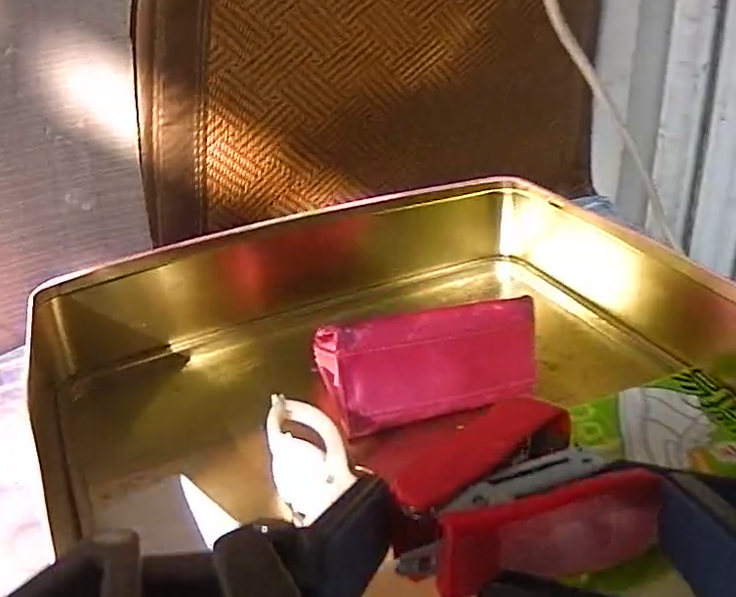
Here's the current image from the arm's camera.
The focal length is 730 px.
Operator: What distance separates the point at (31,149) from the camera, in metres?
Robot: 0.356m
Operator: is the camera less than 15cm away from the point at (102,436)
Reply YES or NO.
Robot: NO
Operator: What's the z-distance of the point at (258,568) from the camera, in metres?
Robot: 0.090m
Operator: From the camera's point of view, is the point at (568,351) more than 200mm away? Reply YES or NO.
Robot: YES
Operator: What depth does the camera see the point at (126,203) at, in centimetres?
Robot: 39.5cm
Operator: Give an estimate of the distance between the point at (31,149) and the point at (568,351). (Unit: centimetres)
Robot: 31.4cm
